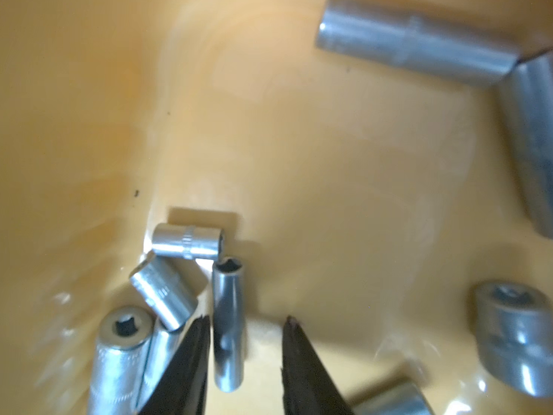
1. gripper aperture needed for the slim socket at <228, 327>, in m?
0.012 metres.
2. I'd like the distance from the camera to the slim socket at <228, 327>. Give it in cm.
8.9 centimetres.
